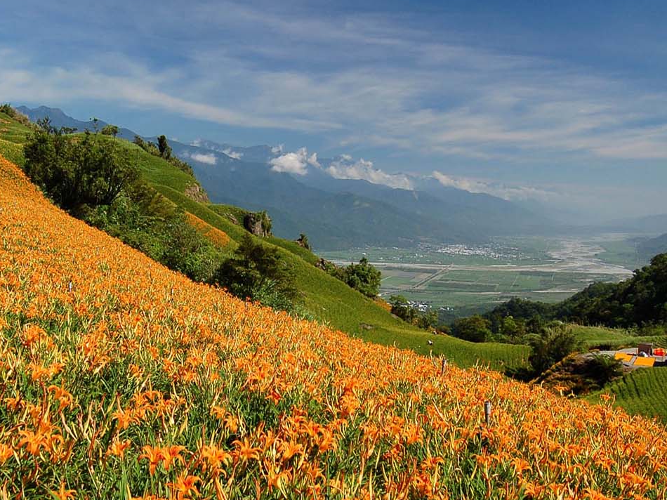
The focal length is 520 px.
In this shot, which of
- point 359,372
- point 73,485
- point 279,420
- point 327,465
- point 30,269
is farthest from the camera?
point 30,269

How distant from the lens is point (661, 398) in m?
30.0

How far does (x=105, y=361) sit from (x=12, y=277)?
3.20m

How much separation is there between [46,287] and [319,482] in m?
4.41

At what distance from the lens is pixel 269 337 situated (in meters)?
6.00

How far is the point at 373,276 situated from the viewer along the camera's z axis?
64374mm

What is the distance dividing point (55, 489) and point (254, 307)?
8653 mm

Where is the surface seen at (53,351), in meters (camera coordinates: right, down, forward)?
(-1.88, 0.68, 3.19)

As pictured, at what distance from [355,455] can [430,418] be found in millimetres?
1253

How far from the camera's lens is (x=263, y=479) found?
7.43 ft

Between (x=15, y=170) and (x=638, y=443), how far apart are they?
104ft

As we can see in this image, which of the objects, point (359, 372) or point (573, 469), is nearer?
point (573, 469)

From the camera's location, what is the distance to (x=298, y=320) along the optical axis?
30.6ft

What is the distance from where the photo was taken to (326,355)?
606cm

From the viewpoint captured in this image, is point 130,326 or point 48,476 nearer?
point 48,476

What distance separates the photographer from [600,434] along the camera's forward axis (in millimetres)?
4958

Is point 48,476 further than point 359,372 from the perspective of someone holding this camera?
No

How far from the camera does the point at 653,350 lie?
135 feet

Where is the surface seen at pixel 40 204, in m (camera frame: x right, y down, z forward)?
(-11.45, -1.78, 19.07)

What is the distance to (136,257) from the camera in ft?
41.4

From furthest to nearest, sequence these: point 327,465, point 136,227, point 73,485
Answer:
point 136,227 > point 327,465 > point 73,485

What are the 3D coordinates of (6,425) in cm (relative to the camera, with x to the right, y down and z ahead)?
(-156, 84, 220)

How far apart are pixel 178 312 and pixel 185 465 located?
4.11 m
